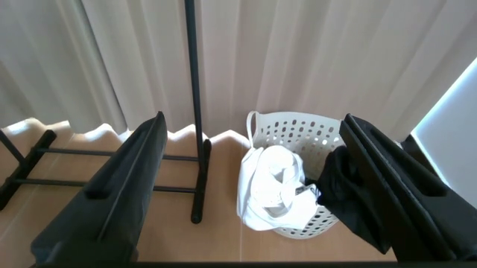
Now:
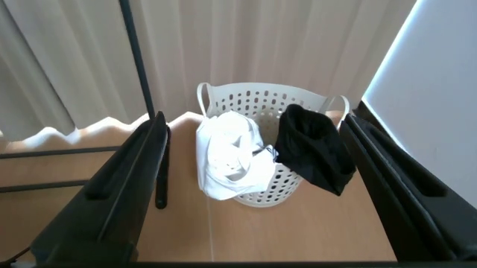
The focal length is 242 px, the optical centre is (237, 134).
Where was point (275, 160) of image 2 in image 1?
[317, 202]
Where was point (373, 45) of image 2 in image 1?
[433, 83]
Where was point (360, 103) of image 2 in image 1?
[408, 136]
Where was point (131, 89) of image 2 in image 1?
[181, 103]
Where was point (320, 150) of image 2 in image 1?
[368, 201]
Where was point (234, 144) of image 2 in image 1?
[277, 177]
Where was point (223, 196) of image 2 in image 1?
[259, 227]
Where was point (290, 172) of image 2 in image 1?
[330, 214]
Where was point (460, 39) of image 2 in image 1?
out of view
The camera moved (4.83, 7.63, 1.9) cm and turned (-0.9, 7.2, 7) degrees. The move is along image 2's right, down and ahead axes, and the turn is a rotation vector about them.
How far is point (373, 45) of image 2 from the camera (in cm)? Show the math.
In image 1: (433, 83)
Lens distortion: small
With the camera's turn undone = (433, 83) rotated by (0.9, -7.2, -7) degrees = (381, 64)
Disparity in y = 64 − 45 = 19 px
Pixels from centre = 64 − 134 = -70 px
Depth = (focal length × move down − pixels from centre × move ahead) ÷ disparity = (242 × 7.63 − (-70) × 1.9) ÷ 19 = (1846.46 − (-133)) ÷ 19 = 1979.46 ÷ 19 = 104.2 cm
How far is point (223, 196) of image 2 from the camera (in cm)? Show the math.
In image 1: (259, 227)
Lens distortion: small
With the camera's turn undone = (259, 227) rotated by (0.9, -7.2, -7) degrees = (239, 221)
Disparity in y = 221 − 196 = 25 px
Pixels from centre = 221 − 134 = 87 px
Depth = (focal length × move down − pixels from centre × move ahead) ÷ disparity = (242 × 7.63 − 87 × 1.9) ÷ 25 = (1846.46 − 165.3) ÷ 25 = 1681.16 ÷ 25 = 67.2 cm
